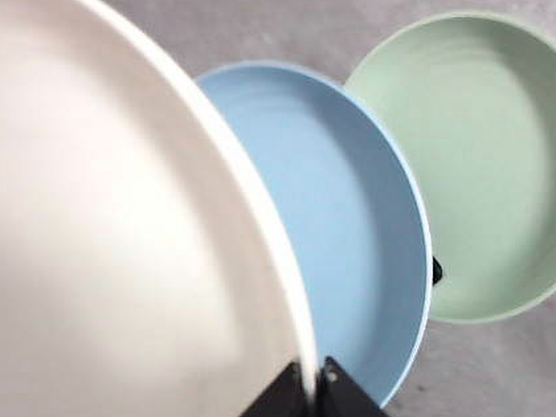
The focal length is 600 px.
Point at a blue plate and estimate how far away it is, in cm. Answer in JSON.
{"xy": [336, 176], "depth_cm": 32.0}
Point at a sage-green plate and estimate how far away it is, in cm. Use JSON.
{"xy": [493, 117], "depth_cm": 40.9}
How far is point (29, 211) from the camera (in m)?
0.159
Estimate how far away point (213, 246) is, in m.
0.149
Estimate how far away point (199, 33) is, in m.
0.551
